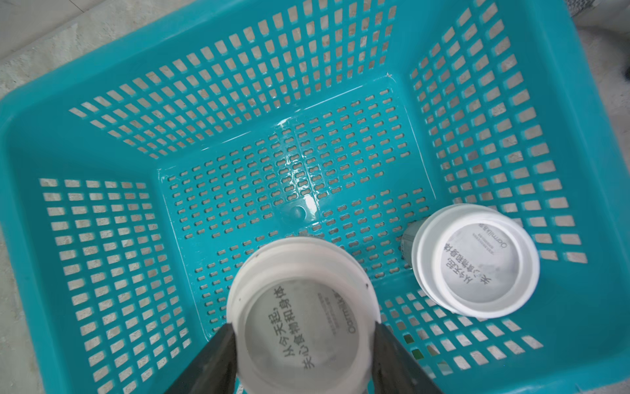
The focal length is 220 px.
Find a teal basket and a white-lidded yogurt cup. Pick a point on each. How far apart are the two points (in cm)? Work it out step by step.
Teal basket: at (259, 122), depth ≈ 22.3 cm
White-lidded yogurt cup: at (305, 315), depth ≈ 8.7 cm
Difference in the image plane ≈ 12.9 cm
Depth difference = 22.3 - 8.7 = 13.6 cm
Distance = sqrt(difference in the image plane^2 + depth difference^2) = sqrt(12.9^2 + 13.6^2) = 18.7 cm
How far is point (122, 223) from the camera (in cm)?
20.0
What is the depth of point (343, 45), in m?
0.179
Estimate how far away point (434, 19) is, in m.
0.163
